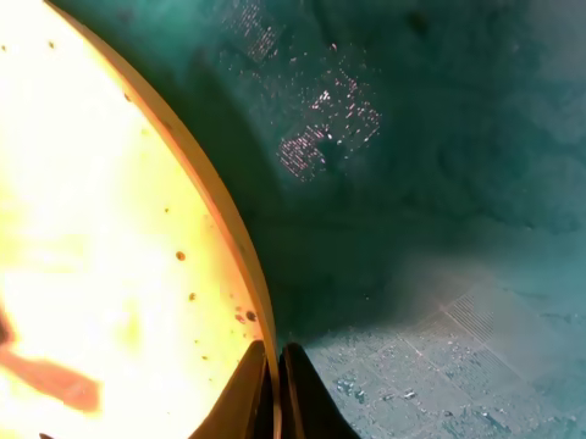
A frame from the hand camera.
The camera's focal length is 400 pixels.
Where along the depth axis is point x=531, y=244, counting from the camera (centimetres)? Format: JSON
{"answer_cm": 7.8}
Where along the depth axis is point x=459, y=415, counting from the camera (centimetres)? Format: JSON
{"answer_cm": 9.8}
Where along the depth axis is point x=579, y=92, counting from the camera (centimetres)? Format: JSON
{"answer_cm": 6.7}
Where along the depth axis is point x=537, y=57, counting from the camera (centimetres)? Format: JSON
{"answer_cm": 6.6}
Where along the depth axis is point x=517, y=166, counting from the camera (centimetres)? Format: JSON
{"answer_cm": 7.4}
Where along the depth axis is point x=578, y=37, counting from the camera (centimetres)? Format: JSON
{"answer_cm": 6.4}
